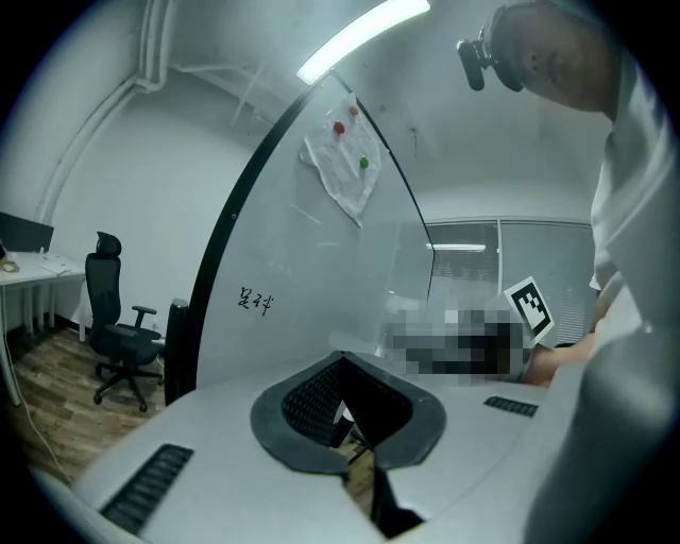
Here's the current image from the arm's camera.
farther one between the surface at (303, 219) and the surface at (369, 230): The surface at (369, 230).
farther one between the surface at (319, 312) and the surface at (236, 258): The surface at (319, 312).
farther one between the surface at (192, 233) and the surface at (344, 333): The surface at (192, 233).
